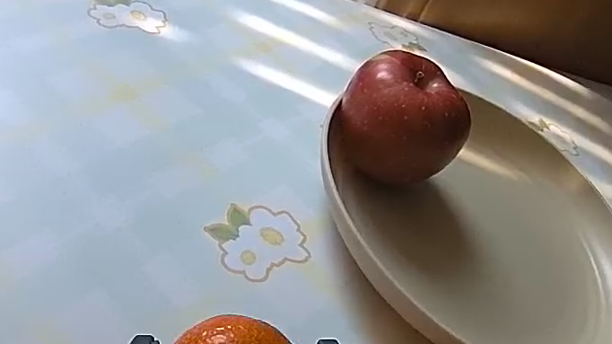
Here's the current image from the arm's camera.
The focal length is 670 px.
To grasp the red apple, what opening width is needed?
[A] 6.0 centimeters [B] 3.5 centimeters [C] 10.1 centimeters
A

